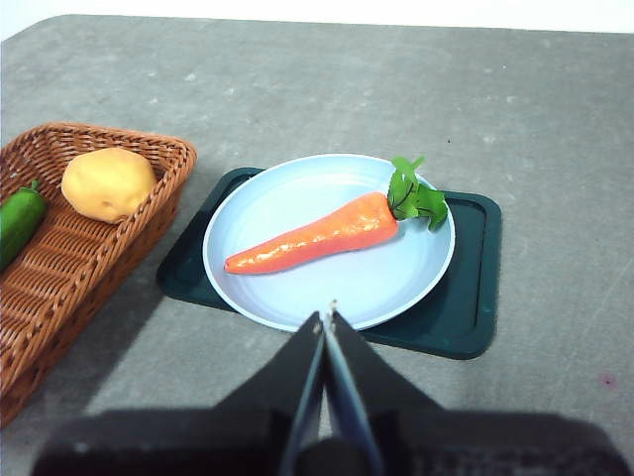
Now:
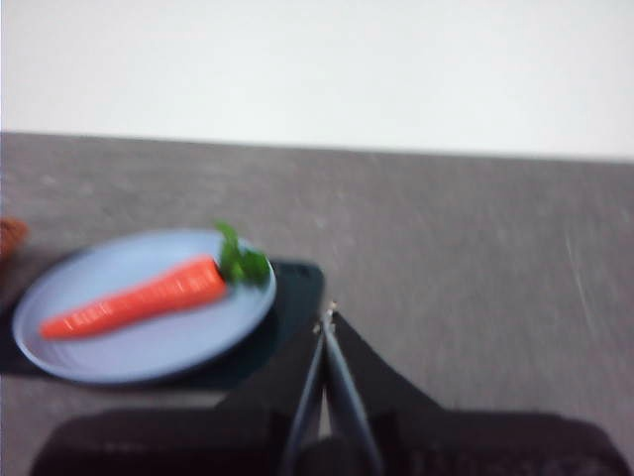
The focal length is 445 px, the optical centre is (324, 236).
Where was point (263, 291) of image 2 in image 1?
[436, 232]
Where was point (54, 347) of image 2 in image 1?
[239, 282]
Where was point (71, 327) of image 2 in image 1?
[254, 264]
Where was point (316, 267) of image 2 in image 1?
[491, 199]
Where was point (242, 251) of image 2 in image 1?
[416, 186]
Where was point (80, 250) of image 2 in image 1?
[241, 168]
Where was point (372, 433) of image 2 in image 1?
on the gripper
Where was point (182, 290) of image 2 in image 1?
[356, 228]
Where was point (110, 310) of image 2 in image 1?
[287, 248]
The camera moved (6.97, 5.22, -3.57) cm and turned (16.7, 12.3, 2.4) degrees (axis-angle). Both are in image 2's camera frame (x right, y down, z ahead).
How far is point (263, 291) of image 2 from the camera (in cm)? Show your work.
Same point in image 1: (436, 232)
Lens distortion: small
With the camera's turn undone = (436, 232) rotated by (-16.7, -12.3, -2.4) degrees = (342, 361)
Disparity in x = 342 - 263 = 79 px
Pixels from centre = 342 - 324 = 18 px
Depth = (focal length · move right - pixels from centre · move ahead) / disparity = (445 · 6.97 - 18 · (-3.57)) / 79 = (3101.65 - (-64.26)) / 79 = 3165.91 / 79 = 40.1 cm
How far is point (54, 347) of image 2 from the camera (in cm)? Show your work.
Same point in image 1: (239, 282)
Lens distortion: small
With the camera's turn undone = (239, 282) rotated by (-16.7, -12.3, -2.4) degrees = (127, 437)
Disparity in y = 437 - 347 = 90 px
Pixels from centre = 437 - 236 = 201 px
Depth = (focal length · move down - pixels from centre · move ahead) / disparity = (445 · 5.22 - 201 · (-3.57)) / 90 = (2322.9 - (-717.57)) / 90 = 3040.47 / 90 = 33.8 cm
